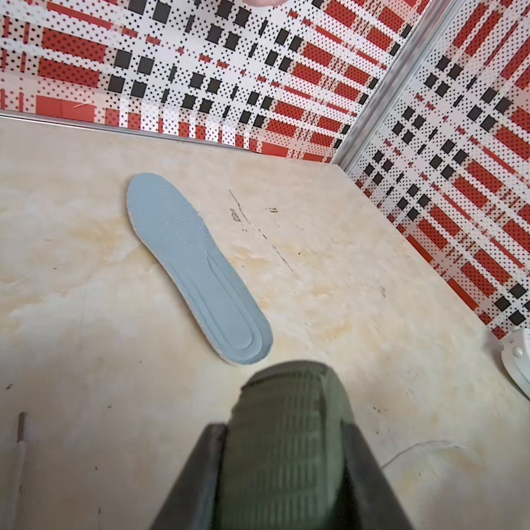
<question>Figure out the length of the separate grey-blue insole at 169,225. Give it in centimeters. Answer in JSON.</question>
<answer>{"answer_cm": 23.1}</answer>
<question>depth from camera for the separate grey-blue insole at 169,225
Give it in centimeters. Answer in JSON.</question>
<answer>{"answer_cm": 37.4}</answer>
